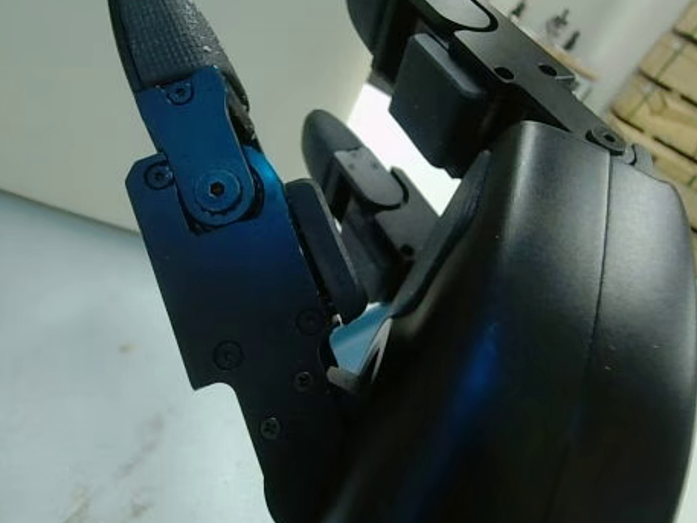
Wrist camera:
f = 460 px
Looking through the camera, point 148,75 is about 2.9 in away.
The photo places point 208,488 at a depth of 7.7 in.
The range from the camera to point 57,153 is 9.4 in.
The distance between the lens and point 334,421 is 2.9 in.
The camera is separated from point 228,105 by 2.9 in.
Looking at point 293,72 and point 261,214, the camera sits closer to point 261,214.
